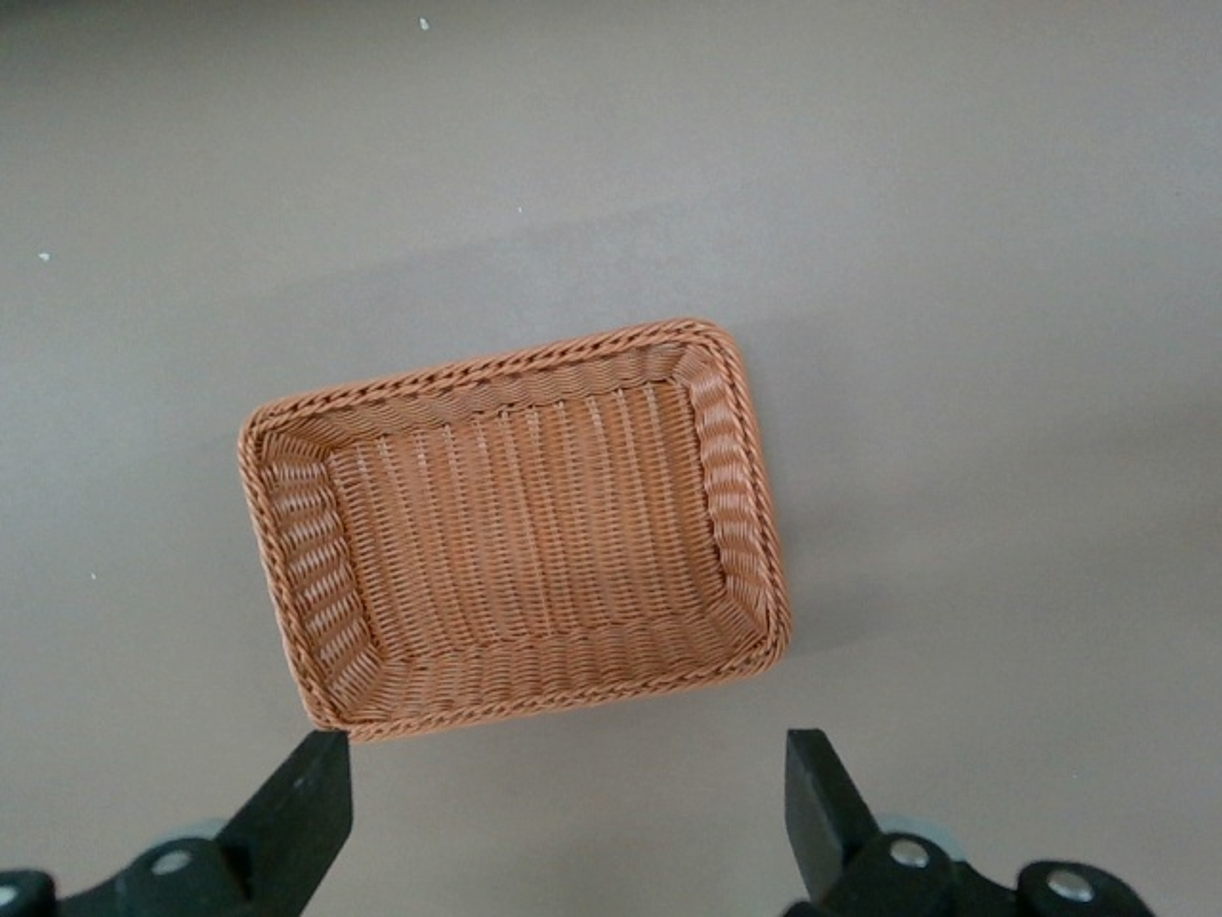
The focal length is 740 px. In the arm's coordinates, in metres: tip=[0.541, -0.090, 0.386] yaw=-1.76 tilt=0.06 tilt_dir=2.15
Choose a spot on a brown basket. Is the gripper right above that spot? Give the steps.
Brown basket: at (520, 533)
Where the gripper would land: (627, 482)
Error right in the image ~ -0.080 m
Error up in the image ~ -0.037 m
Image right, in the arm's axes = (cos(yaw), sin(yaw)) = (cos(-1.76), sin(-1.76)) = (-0.188, -0.982)
Image up, in the arm's axes = (-sin(yaw), cos(yaw)) = (0.982, -0.188)
Move = error right * image right + error up * image up = -0.080 * (-0.188, -0.982) + (-0.037) * (0.982, -0.188) = (-0.021, 0.086) m
Target = tip + move = (0.541, -0.090) + (-0.021, 0.086) = (0.520, -0.004) m
Distance to move = sqrt((-0.021)**2 + 0.086**2) = 0.089 m
Lined up (within 0.02 m)? 0.089 >= 0.02, so no
